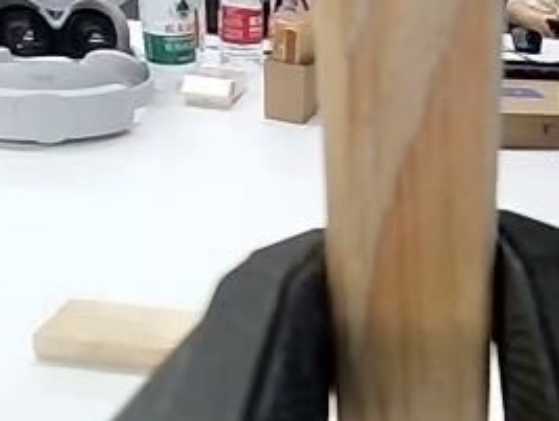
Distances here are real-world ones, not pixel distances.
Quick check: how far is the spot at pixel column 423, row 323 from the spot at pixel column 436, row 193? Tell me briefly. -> Straight line: 1.7 cm.
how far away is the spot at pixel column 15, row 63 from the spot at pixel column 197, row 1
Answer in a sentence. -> It comes to 27.9 cm.
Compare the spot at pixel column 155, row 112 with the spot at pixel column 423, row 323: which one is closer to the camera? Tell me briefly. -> the spot at pixel column 423, row 323
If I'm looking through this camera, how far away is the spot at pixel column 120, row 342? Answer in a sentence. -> Its depth is about 40.2 cm.
